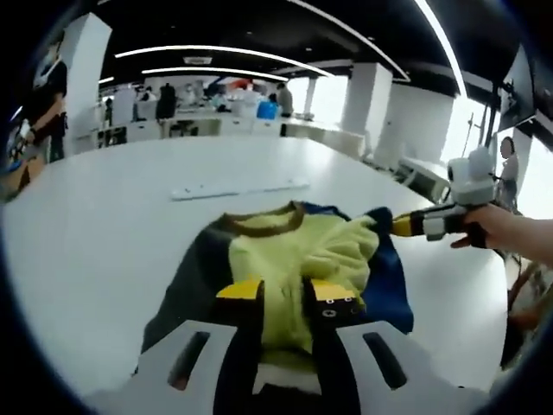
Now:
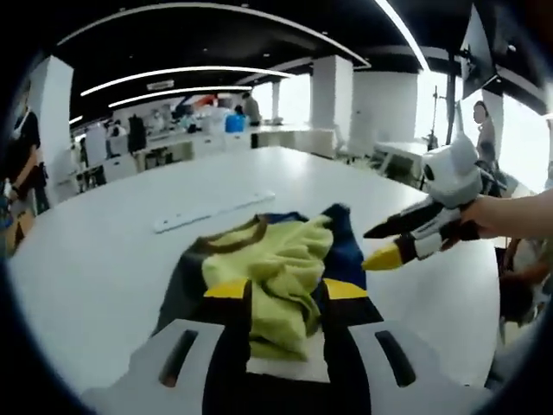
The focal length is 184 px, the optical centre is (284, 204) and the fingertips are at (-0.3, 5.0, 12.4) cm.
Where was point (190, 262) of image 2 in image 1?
[212, 239]
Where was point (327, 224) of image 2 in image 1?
[370, 226]
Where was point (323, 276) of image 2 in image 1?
[368, 279]
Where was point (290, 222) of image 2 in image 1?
[330, 216]
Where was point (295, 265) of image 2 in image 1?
[346, 264]
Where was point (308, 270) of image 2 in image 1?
[359, 271]
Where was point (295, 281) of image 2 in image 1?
[348, 282]
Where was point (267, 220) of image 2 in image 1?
[304, 210]
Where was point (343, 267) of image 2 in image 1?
[383, 272]
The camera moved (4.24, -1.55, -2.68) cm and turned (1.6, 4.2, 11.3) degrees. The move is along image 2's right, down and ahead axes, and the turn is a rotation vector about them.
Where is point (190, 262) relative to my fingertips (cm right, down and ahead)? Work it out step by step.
Match in image 1: (212, 239)
Lens distortion: too large to triangulate
Depth by eye ≈ 22.9 cm
Right of the camera ≈ -13.4 cm
Down from the camera ≈ 8.3 cm
Offset = (right, down, depth) - fingertips = (-13.4, 8.3, 22.9) - (-0.3, 5.0, 12.4) = (-13.1, 3.3, 10.5) cm
Would closing now pinch that exact spot? no
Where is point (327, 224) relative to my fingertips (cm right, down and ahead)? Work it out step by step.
Match in image 1: (370, 226)
Lens distortion: too large to triangulate
Depth by eye ≈ 27.7 cm
Right of the camera ≈ 6.6 cm
Down from the camera ≈ 3.1 cm
Offset = (right, down, depth) - fingertips = (6.6, 3.1, 27.7) - (-0.3, 5.0, 12.4) = (6.9, -1.9, 15.3) cm
Would closing now pinch that exact spot? no
